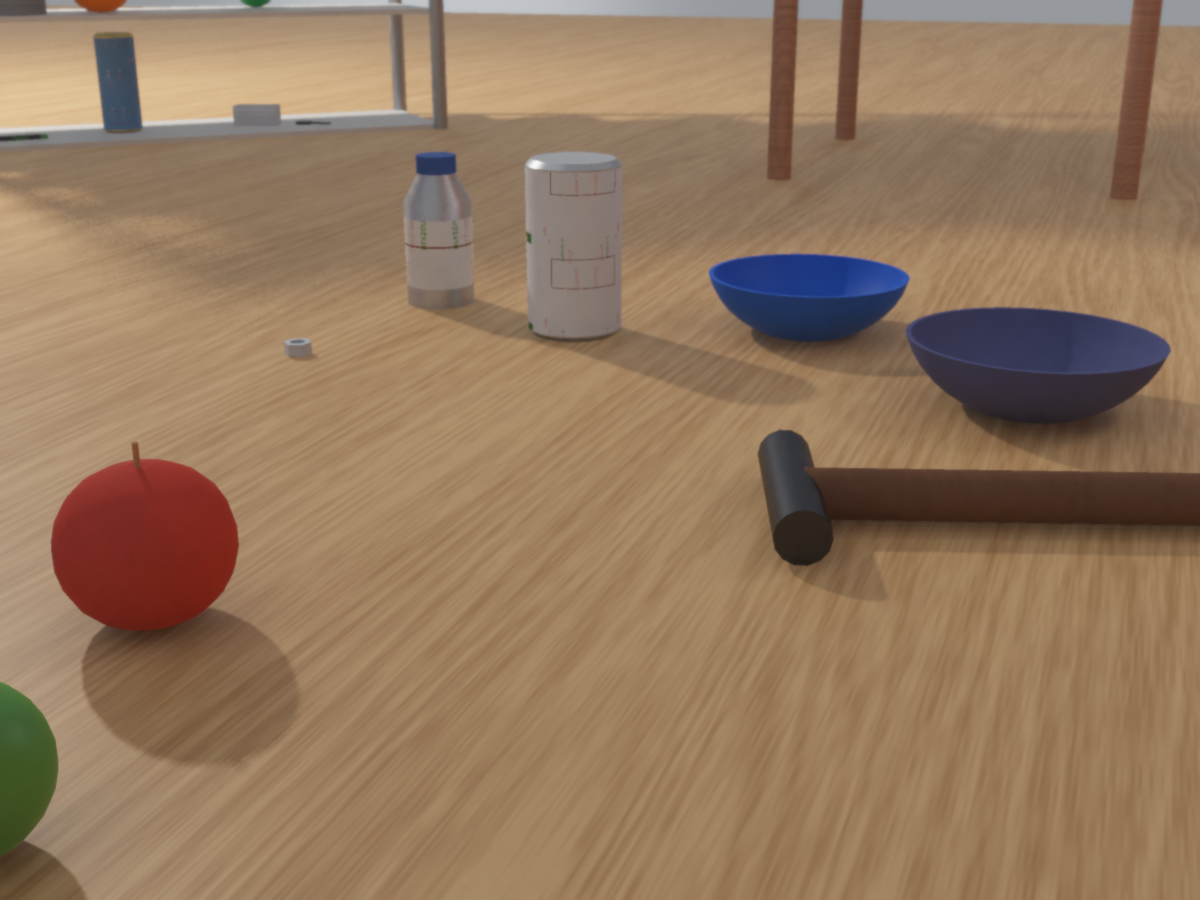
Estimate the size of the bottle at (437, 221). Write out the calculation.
True size ≈ 11.5 cm
Edge pixels: (435, 152), (441, 308)
Apparent size = √((441 − 435)² + (308 − 152)²) = 156 px
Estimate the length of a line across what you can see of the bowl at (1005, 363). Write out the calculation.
True size ≈ 13.0 cm
Edge pixels: (915, 357), (1155, 374)
Apparent size = √((1155 − 915)² + (374 − 357)²) = 241 px
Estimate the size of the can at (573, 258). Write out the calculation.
True size ≈ 12.8 cm
Edge pixels: (573, 152), (573, 341)
Apparent size = 341 − 152 = 189 px
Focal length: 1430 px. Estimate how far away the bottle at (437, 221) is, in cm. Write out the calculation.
Depth = focal length × true size ÷ apparent size = 1430 × 11.5 ÷ 156 = 105.4 cm
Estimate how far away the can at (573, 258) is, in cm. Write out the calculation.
Depth = focal length × true size ÷ apparent size = 1430 × 12.8 ÷ 189 = 96.8 cm
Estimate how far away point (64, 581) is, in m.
0.553
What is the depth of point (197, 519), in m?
0.555
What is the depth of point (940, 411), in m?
0.845
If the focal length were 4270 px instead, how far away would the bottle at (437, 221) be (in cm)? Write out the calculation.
Depth = focal length × true size ÷ apparent size = 4270 × 11.5 ÷ 156 = 314.8 cm
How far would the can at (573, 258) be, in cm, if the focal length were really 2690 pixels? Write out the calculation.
Depth = focal length × true size ÷ apparent size = 2690 × 12.8 ÷ 189 = 182.2 cm
